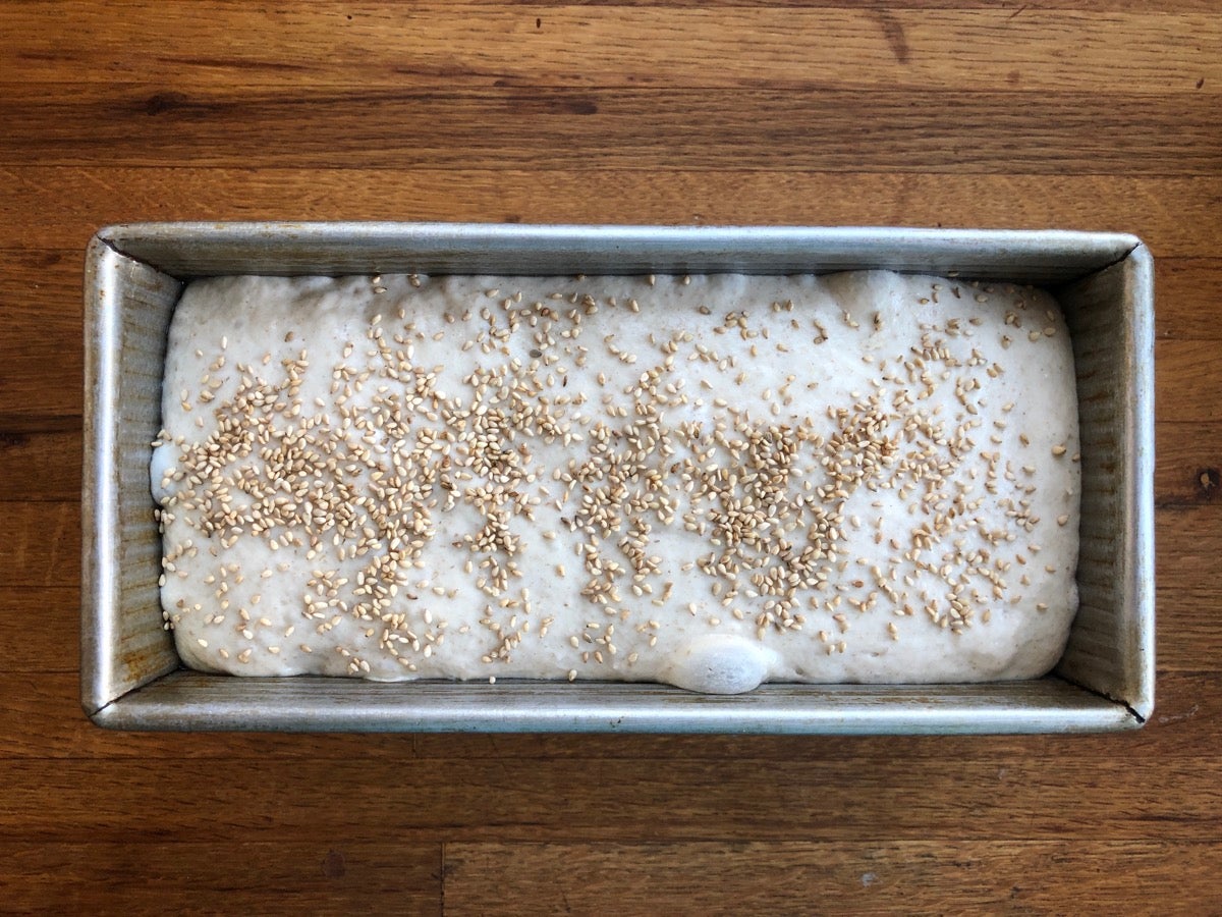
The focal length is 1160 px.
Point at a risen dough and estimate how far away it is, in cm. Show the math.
Location: (622, 477)
Edges: (153, 470), (1076, 484)
Size in the image = √((1076 - 153)² + (484 - 470)²) = 923 px
Actual size ≈ 22.3 cm
Distance = focal length · actual size / size in the image = 1160 · 22.3 / 923 = 28.0 cm
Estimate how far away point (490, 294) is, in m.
0.284
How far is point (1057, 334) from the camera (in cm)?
28.3
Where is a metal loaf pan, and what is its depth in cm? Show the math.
Location: (1012, 707)
Edges: (88, 479), (1151, 487)
Size in the image = √((1151 - 88)² + (487 - 479)²) = 1063 px
Actual size ≈ 24.3 cm
Distance = focal length · actual size / size in the image = 1160 · 24.3 / 1063 = 26.5 cm
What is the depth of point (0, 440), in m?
0.310
